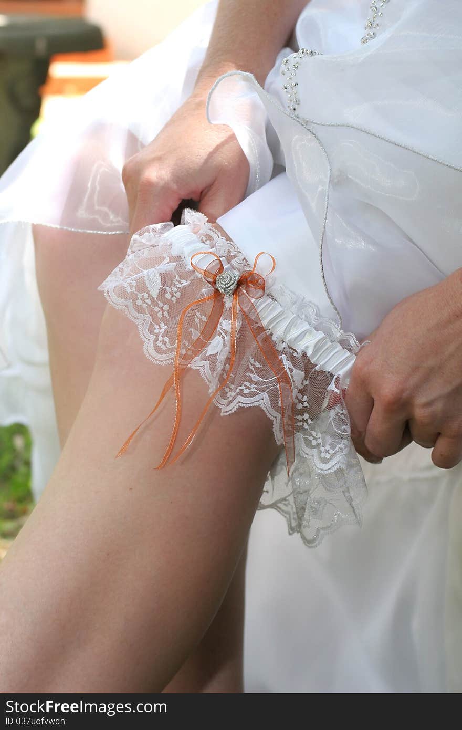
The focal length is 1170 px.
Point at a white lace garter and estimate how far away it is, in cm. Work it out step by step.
Position in the image: (250, 373)
Endpoints: (148, 227), (358, 522)
Span in the image = sqrt((358 - 148)^2 + (522 - 227)^2) = 362 px
Real span ≈ 23.1 cm
Depth = focal length * real span / span in the image = 1170 * 23.1 / 362 = 74.7 cm
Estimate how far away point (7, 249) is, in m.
0.989
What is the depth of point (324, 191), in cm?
72.8
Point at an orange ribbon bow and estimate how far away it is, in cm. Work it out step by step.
Position in the image: (258, 332)
Endpoints: (173, 461), (260, 251)
Span in the image = sqrt((260 - 173)^2 + (461 - 251)^2) = 227 px
Real span ≈ 14.4 cm
Depth = focal length * real span / span in the image = 1170 * 14.4 / 227 = 74.2 cm
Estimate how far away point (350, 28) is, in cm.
82.6
